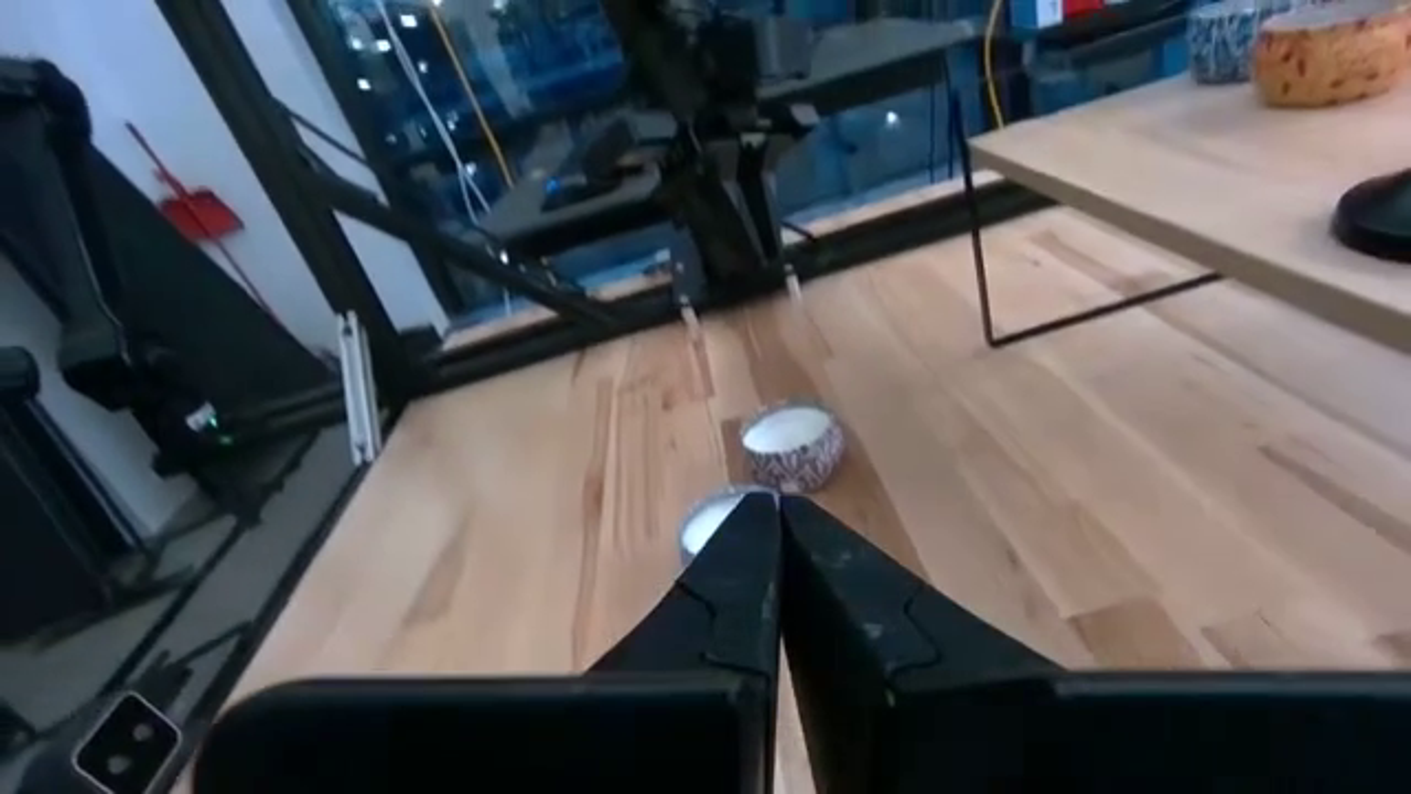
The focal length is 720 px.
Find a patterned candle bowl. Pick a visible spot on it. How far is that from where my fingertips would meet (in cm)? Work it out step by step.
Where the fingertips would meet: pixel (788, 521), depth ≈ 10.9 cm
Patterned candle bowl: pixel (790, 437), depth ≈ 43.0 cm
Ahead = object depth - fingertip depth = 43.0 - 10.9 = 32.1 cm
Right of the fingertips ≈ 3.2 cm
Down from the fingertips ≈ 0.5 cm
Straight-line distance = √(ahead² + right² + down²) = √(32.1² + 3.2² + 0.5²) = 32.3 cm
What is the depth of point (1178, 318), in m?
0.478
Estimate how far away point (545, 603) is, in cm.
41.3
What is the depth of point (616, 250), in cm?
110.0
